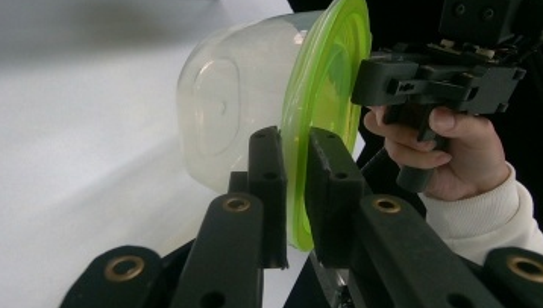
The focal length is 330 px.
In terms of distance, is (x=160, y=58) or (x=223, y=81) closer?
(x=223, y=81)

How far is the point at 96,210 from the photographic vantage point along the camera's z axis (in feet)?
0.563

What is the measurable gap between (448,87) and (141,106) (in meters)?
0.190

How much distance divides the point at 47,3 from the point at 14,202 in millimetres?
121

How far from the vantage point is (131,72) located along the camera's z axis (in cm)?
22.5

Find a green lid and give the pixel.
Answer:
(326, 96)

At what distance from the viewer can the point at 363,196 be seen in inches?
3.20

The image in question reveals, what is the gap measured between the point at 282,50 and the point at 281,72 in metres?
0.010

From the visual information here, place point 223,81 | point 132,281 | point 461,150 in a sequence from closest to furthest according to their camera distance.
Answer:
point 132,281
point 223,81
point 461,150

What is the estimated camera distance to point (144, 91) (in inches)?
8.99

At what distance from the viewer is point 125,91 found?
215 mm

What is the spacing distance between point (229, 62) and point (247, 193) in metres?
0.086

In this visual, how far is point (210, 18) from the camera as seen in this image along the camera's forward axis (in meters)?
0.327

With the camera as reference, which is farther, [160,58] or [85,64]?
[160,58]

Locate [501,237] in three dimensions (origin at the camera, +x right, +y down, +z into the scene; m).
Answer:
(0.197, 0.072, 0.279)

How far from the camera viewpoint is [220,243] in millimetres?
61

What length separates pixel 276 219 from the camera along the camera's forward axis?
81 mm

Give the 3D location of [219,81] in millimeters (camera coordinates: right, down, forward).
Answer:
(-25, -34, 156)
